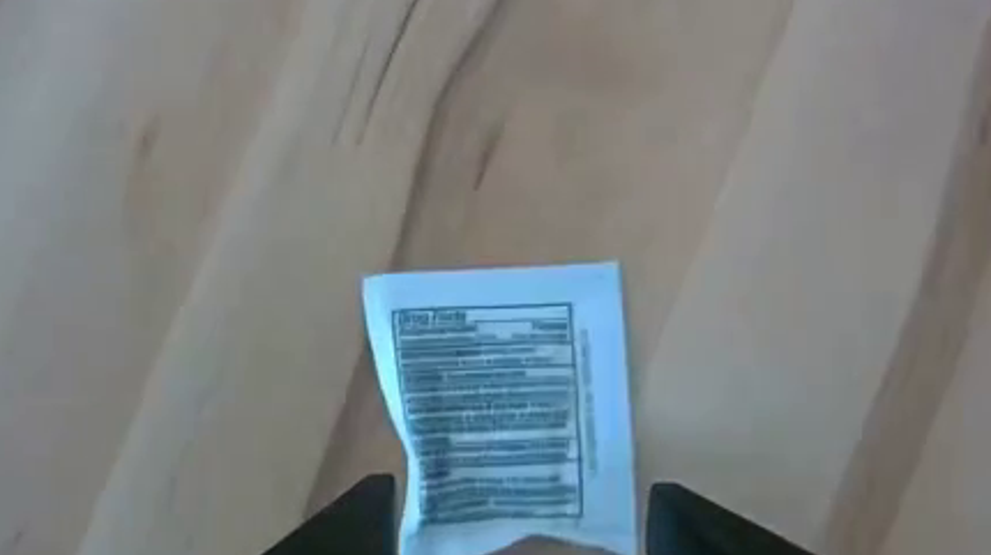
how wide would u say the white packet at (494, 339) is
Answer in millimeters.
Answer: 45 mm
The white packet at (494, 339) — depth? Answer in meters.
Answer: 0.142 m
